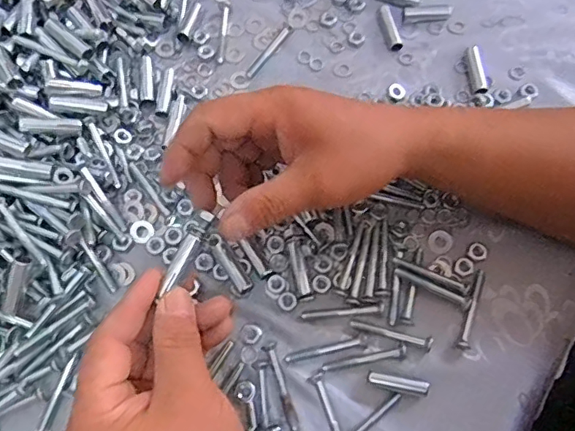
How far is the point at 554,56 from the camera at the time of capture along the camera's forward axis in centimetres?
41.1

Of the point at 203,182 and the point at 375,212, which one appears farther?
the point at 375,212

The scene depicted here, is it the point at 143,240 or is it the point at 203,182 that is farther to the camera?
the point at 143,240

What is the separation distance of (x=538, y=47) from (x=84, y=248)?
1.272ft

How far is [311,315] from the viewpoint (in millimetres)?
351

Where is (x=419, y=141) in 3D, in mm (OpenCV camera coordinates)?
(77, -43, 295)

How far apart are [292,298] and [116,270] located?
4.93 inches

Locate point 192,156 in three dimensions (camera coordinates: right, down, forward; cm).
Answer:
(-5.3, -3.3, 29.4)

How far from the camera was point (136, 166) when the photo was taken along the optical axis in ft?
1.276

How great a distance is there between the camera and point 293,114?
28.3 cm

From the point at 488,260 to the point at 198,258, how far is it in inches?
8.13

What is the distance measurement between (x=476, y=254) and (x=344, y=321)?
106 mm

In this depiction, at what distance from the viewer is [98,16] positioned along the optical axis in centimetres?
39.9

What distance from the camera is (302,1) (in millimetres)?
440

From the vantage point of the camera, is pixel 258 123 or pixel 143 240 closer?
pixel 258 123

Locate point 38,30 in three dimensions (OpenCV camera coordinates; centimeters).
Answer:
(-18.6, -13.9, 39.7)

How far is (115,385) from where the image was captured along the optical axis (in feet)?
0.828

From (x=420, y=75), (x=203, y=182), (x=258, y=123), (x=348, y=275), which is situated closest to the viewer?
(x=258, y=123)

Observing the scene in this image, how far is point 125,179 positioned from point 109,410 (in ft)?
0.625

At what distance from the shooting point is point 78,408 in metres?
0.245

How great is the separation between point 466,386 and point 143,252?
24.0 cm

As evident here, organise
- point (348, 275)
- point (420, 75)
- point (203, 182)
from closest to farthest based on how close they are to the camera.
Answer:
point (203, 182), point (348, 275), point (420, 75)

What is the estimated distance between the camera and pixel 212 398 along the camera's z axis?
0.846ft
